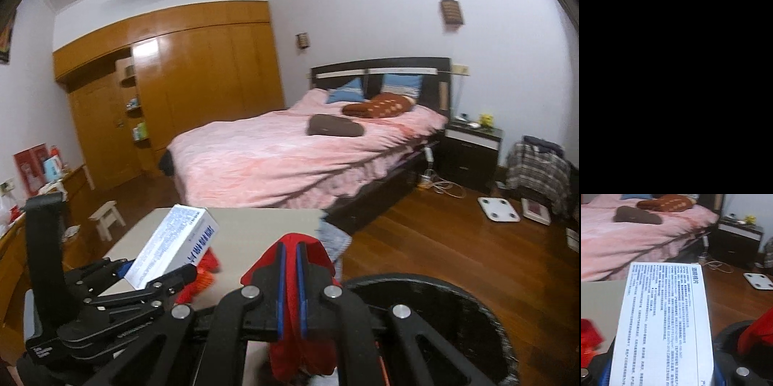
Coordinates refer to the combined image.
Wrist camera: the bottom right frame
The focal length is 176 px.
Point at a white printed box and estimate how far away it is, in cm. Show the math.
Location: (664, 343)
Edges: (616, 336), (711, 338)
Apparent size = sqrt((711 - 616)^2 + (338 - 336)^2) = 95 px
Real size ≈ 5.3 cm
Distance = focal length * real size / apparent size = 176 * 5.3 / 95 = 9.8 cm
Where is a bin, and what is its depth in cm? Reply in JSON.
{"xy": [727, 335], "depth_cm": 31.7}
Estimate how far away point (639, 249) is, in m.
0.895
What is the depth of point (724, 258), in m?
1.834
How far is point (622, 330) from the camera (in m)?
0.095
